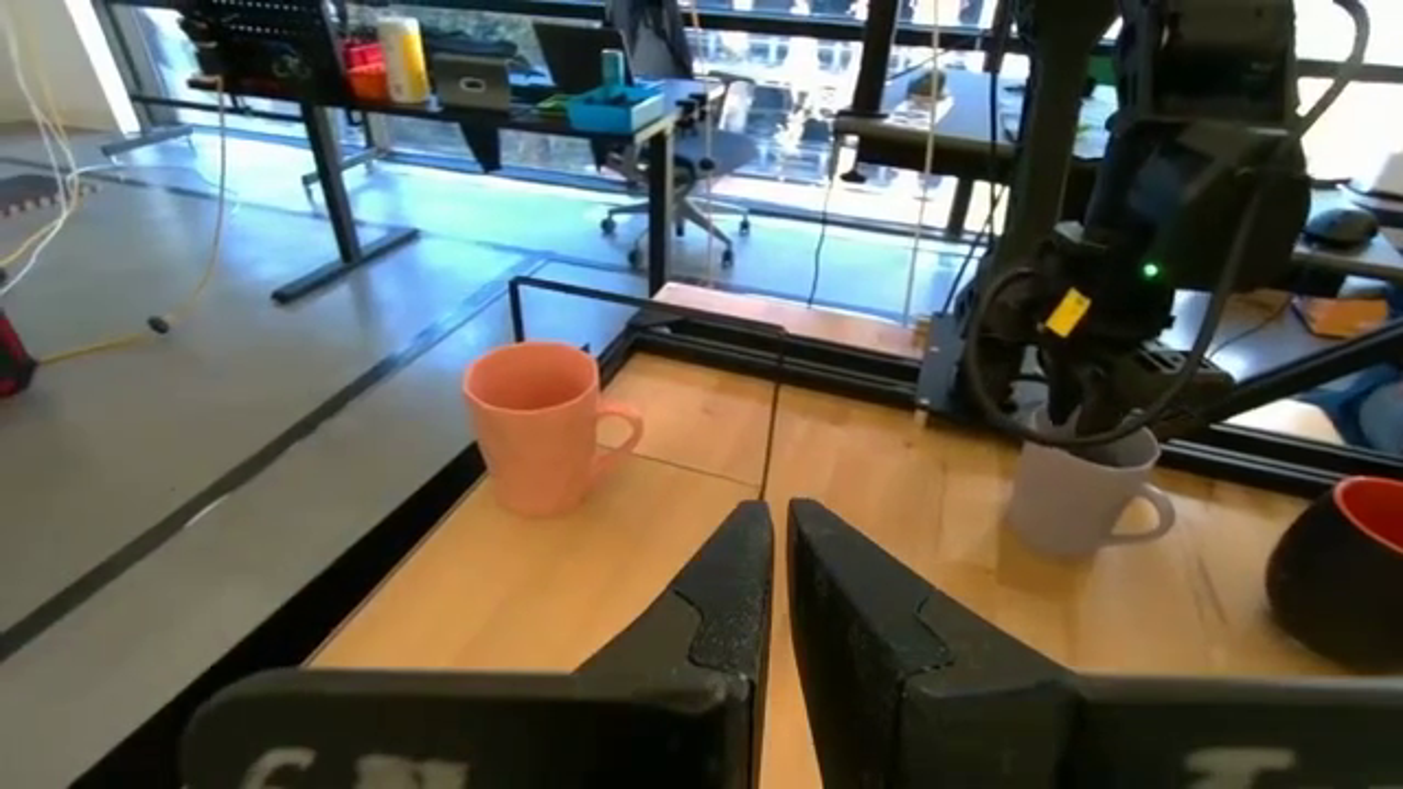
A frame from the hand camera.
distance between the black mug at pixel x=1338, y=557 and the pink mug at pixel x=542, y=380	54 centimeters.
the black mug at pixel x=1338, y=557 z-depth	45 centimeters.
true width of the pink mug at pixel x=542, y=380	10 centimeters.
distance the handle at pixel x=1151, y=494 to the low wooden board at pixel x=514, y=590	45 centimeters.
